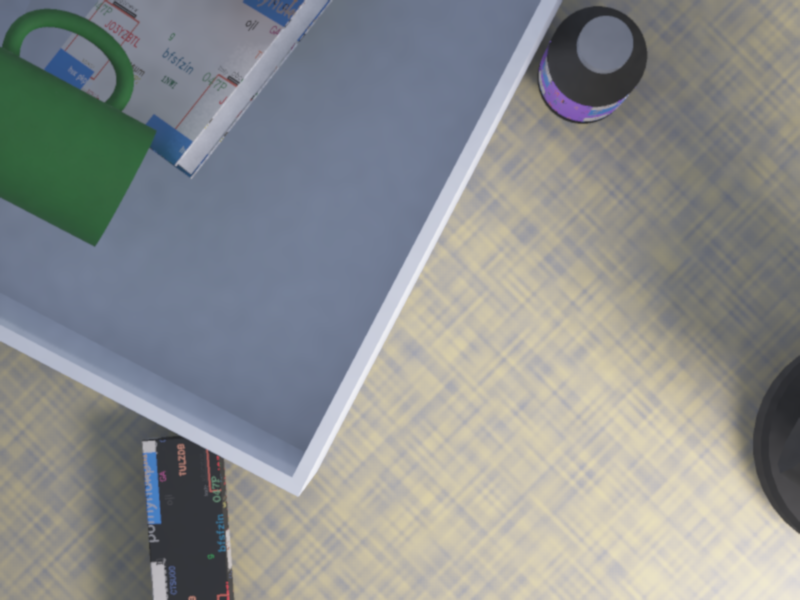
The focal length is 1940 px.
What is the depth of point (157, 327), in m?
1.202
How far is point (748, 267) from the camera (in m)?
1.205
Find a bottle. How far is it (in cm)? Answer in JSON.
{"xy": [591, 64], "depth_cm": 107.0}
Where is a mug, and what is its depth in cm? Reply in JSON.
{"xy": [66, 133], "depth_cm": 100.2}
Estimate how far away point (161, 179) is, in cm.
120.4
